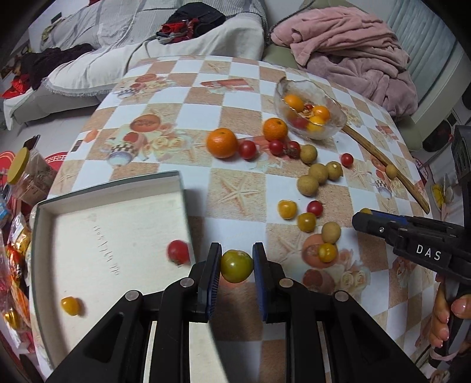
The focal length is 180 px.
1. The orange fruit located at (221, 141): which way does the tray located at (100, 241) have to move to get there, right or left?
Right
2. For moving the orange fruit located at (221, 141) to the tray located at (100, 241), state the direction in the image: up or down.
Down
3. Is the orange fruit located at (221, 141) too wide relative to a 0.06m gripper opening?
No
